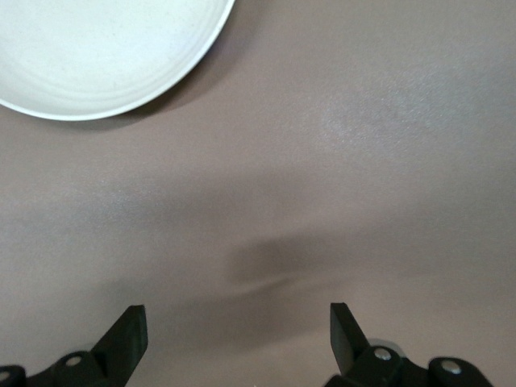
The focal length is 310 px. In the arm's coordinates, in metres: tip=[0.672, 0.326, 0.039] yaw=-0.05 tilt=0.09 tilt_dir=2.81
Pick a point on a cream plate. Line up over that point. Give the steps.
Cream plate: pixel (105, 57)
Spot straight below the gripper: (248, 280)
Offset right in the picture ≈ -0.085 m
Offset up in the picture ≈ 0.143 m
Picture right, in the arm's axes = (cos(yaw), sin(yaw)) = (cos(-0.05), sin(-0.05)) = (0.999, -0.050)
Picture up, in the arm's axes = (-sin(yaw), cos(yaw)) = (0.050, 0.999)
Move = offset right * picture right + offset up * picture up = -0.085 * (0.999, -0.050) + 0.143 * (0.050, 0.999) = (-0.078, 0.147) m
New position = tip + move = (0.672, 0.326) + (-0.078, 0.147) = (0.594, 0.473) m
Distance to move = sqrt((-0.078)^2 + 0.147^2) = 0.166 m
Lined up before the move (within 0.02 m)? 0.166 >= 0.02, so no
